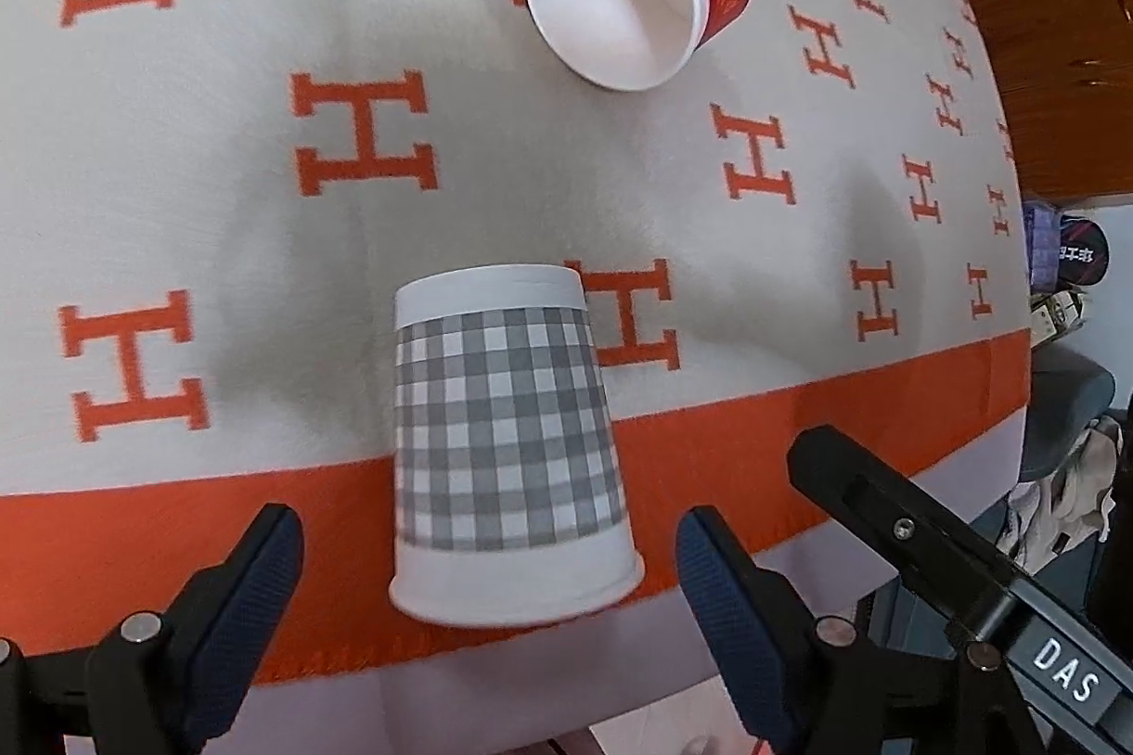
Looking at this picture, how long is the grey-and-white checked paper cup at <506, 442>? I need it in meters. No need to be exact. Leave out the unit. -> 0.09
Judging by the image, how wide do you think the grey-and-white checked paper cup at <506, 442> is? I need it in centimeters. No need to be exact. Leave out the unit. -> 6
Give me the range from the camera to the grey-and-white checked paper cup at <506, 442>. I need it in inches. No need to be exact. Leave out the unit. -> 5
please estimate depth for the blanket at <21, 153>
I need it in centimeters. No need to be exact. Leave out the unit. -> 14
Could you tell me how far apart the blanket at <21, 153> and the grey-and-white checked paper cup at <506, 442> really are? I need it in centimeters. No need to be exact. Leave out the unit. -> 19
